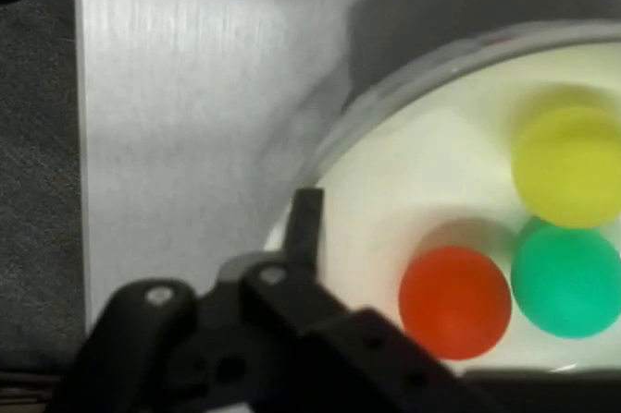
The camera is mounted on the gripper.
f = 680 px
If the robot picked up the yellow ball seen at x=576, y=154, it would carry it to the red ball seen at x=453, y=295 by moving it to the left in the frame.
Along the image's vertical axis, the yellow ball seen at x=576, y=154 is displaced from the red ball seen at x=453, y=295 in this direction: up.
